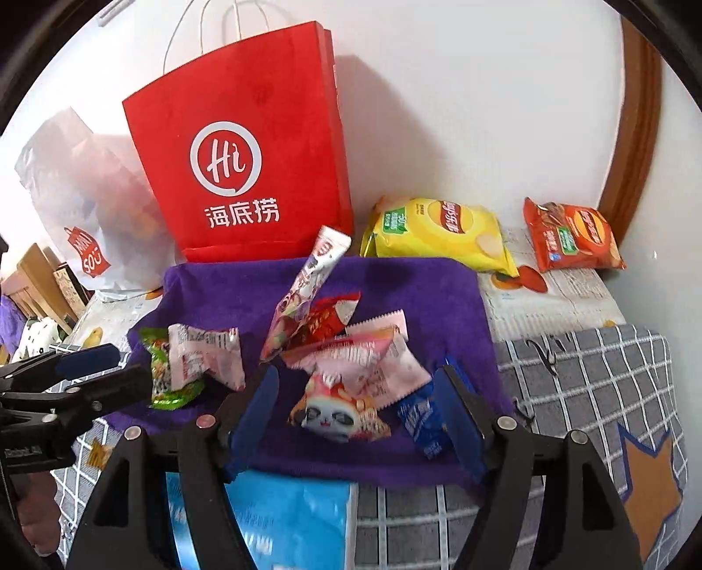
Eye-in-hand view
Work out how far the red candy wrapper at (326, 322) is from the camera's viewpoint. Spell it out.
Twenty-two centimetres
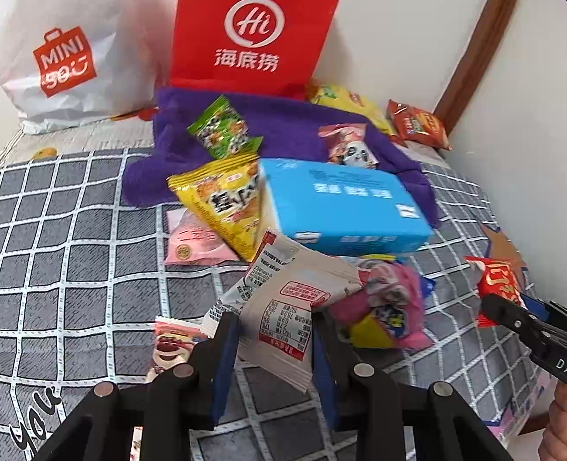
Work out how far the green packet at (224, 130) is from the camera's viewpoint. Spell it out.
Twenty-seven centimetres
